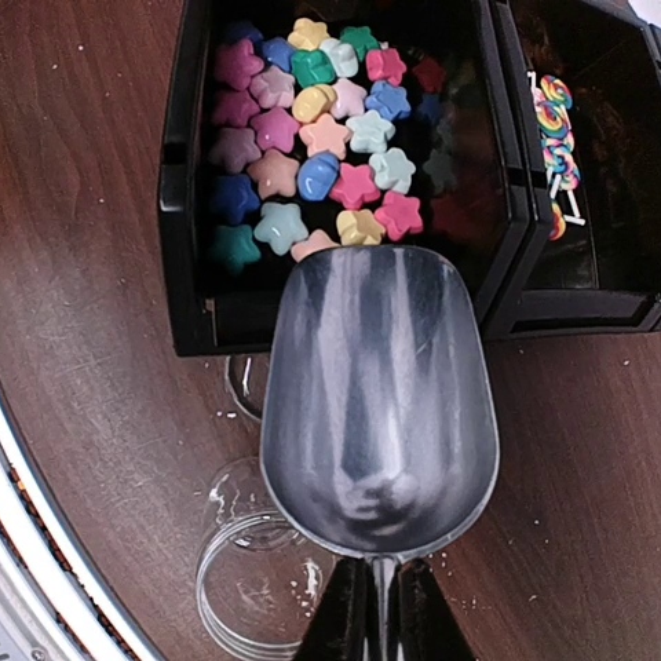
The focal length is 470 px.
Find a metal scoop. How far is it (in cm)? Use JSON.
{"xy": [383, 453], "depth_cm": 10.0}
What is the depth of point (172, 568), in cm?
23.8
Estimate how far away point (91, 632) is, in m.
0.215
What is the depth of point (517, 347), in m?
0.319
